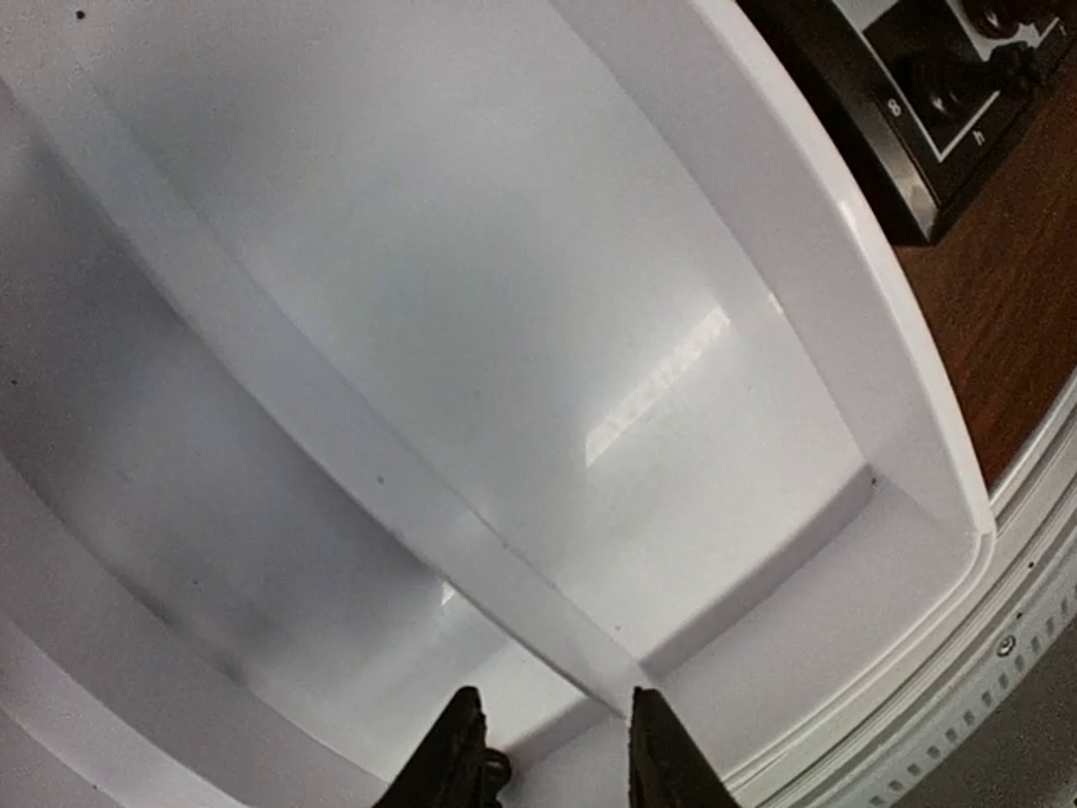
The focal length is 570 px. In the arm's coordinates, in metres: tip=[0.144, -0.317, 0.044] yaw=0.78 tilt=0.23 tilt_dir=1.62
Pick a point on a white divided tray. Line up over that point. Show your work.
White divided tray: pixel (535, 337)
Going straight down, the gripper lands at: (541, 640)
Error right in the picture: about 0.000 m
Error up in the picture: about 0.063 m
Picture right, in the arm's axes = (cos(yaw), sin(yaw)) = (cos(0.78), sin(0.78)) = (0.711, 0.703)
Picture up, in the arm's axes = (-sin(yaw), cos(yaw)) = (-0.703, 0.711)
Move = error right * picture right + error up * picture up = 0.000 * (0.711, 0.703) + 0.063 * (-0.703, 0.711) = (-0.044, 0.045) m
New position = tip + move = (0.144, -0.317) + (-0.044, 0.045) = (0.100, -0.272) m
Length of the move = sqrt((-0.044)^2 + 0.045^2) = 0.063 m
Lined up to begin with (within 0.02 m)? 0.063 >= 0.02, so no
